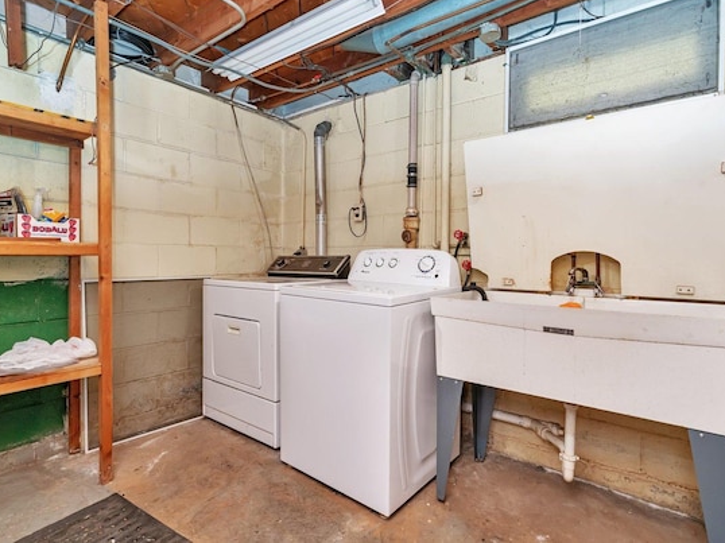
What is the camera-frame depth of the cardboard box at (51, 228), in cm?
171.7
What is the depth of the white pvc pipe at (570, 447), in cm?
165.3
